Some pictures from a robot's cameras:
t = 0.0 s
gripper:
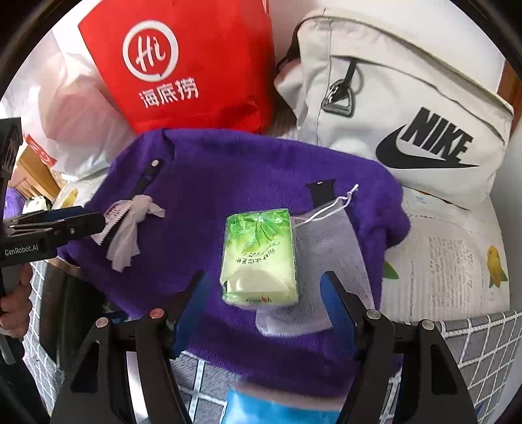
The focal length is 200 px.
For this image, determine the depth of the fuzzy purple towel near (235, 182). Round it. approximately 0.22 m
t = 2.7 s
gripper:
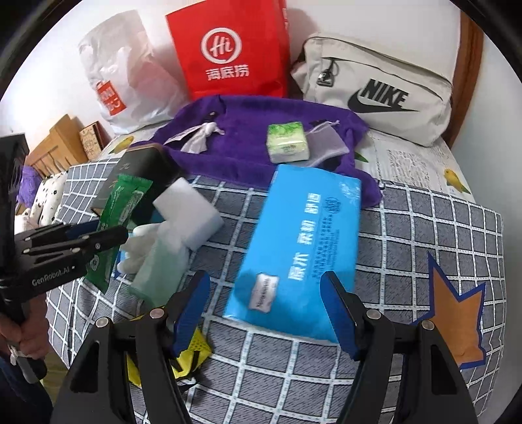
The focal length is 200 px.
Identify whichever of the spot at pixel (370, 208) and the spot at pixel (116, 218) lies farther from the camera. the spot at pixel (370, 208)
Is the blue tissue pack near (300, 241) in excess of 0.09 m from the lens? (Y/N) Y
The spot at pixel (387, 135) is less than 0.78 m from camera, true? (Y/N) Y
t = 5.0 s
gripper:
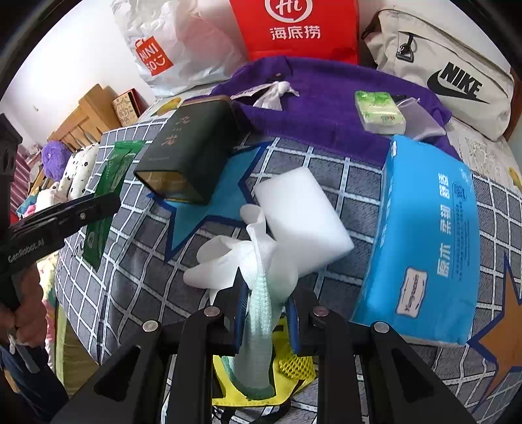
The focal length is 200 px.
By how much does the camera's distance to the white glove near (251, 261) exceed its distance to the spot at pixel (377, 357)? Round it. approximately 0.05 m
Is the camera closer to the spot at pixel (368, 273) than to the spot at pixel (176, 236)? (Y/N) Y
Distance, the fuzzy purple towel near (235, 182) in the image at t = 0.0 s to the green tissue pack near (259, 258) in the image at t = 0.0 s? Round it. approximately 0.10 m
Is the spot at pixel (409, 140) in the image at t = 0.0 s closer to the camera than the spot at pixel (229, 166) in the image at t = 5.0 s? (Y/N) Y
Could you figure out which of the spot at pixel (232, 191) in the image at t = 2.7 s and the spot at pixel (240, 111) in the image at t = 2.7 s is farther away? the spot at pixel (240, 111) in the image at t = 2.7 s
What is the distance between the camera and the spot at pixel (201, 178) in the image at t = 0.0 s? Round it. approximately 0.23 m
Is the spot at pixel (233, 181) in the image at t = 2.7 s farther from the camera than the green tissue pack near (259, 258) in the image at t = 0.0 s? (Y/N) Y
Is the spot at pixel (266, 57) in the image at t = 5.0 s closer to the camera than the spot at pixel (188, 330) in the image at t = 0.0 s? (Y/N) N
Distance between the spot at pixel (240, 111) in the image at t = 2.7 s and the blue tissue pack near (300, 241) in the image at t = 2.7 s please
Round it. approximately 0.34 m
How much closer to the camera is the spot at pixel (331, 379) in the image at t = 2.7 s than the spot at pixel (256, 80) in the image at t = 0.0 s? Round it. 0.05 m
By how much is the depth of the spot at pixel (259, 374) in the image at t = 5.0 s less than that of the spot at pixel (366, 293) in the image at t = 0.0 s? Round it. 0.04 m
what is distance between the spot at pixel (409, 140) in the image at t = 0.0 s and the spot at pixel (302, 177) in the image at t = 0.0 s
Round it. approximately 0.12 m
